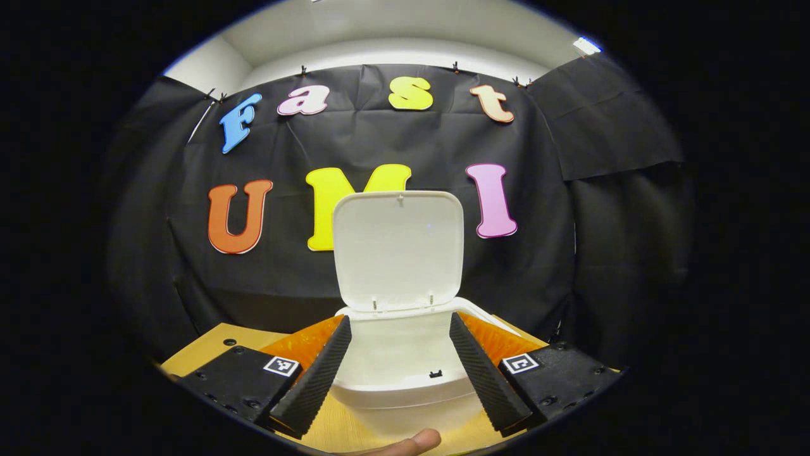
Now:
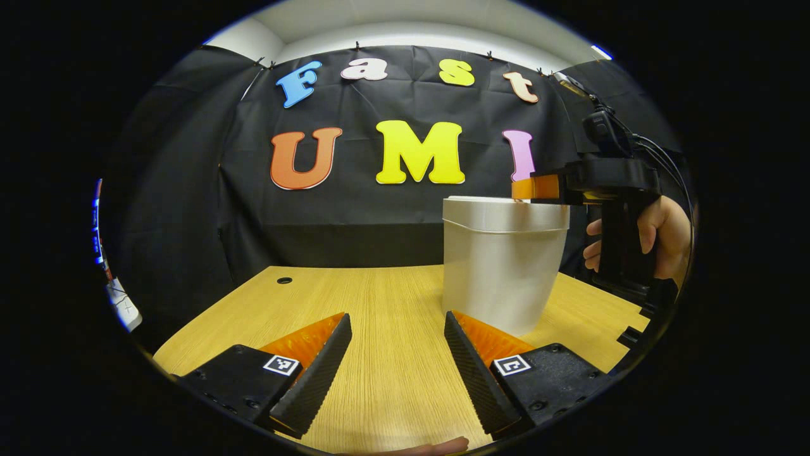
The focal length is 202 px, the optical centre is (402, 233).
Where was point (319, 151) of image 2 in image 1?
[250, 210]
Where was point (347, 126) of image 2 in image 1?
[277, 177]
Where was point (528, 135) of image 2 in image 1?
[500, 169]
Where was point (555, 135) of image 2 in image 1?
[536, 162]
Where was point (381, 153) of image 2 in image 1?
[312, 212]
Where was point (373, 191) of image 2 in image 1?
[305, 259]
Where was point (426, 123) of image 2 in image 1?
[365, 168]
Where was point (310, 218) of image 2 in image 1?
[245, 285]
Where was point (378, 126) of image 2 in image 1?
[308, 178]
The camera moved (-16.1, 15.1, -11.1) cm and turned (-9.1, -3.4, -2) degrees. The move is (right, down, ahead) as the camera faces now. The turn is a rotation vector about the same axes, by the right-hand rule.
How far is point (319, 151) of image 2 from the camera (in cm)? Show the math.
Match in image 1: (250, 210)
Lens distortion: too large to triangulate
Depth ≈ 64.0 cm
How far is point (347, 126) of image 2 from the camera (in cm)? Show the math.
Match in image 1: (277, 177)
Lens distortion: too large to triangulate
Depth ≈ 64.3 cm
